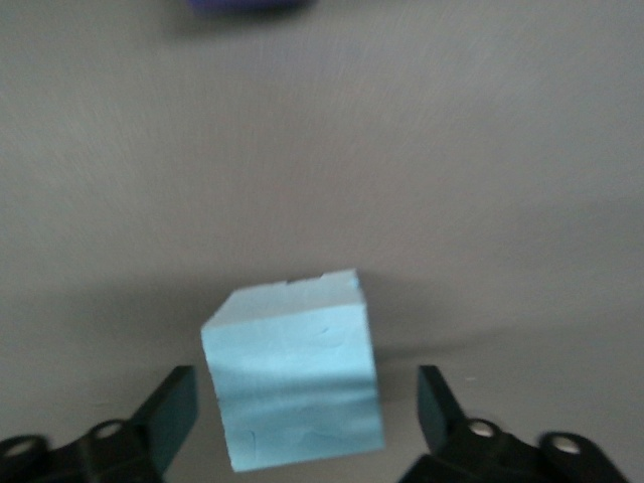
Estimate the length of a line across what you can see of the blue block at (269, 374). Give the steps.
Actual size ≈ 5.5 cm
Opposite edges: (214, 384), (372, 358)
Apparent size = √((372 − 214)² + (384 − 358)²) = 160 px
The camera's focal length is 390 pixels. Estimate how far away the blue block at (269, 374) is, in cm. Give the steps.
Distance = focal length × actual size ÷ apparent size = 390 × 5.5 ÷ 160 = 13.4 cm
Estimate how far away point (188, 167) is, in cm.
19.2
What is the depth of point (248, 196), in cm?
19.4
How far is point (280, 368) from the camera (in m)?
0.133
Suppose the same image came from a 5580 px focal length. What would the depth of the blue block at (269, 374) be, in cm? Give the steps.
Distance = focal length × actual size ÷ apparent size = 5580 × 5.5 ÷ 160 = 191.8 cm
